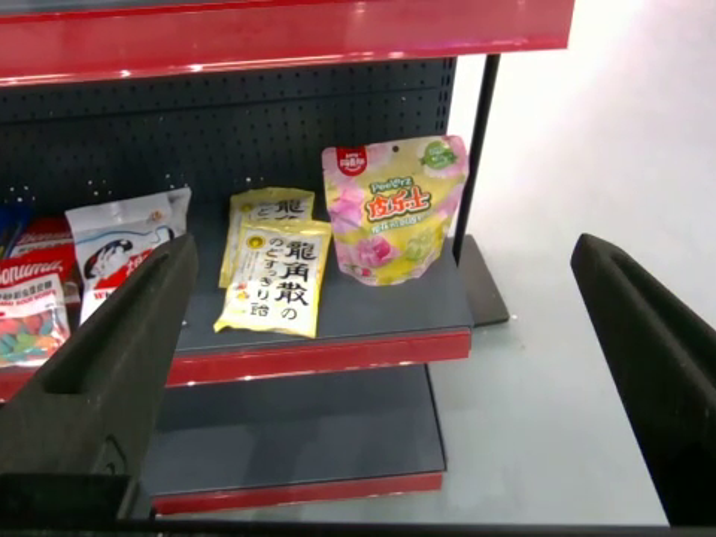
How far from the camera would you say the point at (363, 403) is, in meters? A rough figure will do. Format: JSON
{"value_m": 1.0}
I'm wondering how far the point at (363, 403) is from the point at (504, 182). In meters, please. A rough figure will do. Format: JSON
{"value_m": 0.9}
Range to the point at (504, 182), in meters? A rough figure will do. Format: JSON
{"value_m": 1.6}
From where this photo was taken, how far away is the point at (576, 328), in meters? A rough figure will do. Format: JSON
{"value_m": 1.3}
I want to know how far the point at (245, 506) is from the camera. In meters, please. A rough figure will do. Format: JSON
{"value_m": 1.0}
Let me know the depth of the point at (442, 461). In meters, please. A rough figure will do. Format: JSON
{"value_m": 1.0}
